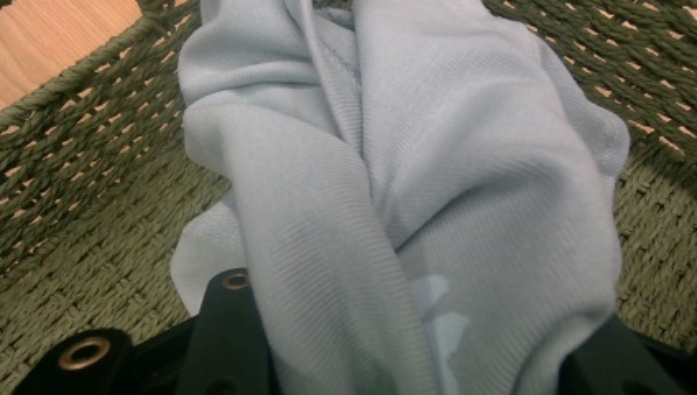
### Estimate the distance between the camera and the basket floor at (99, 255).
About 173 mm.

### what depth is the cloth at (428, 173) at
Depth: 68 mm.

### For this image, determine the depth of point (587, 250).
Depth: 56 mm.

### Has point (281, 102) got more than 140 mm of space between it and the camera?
no

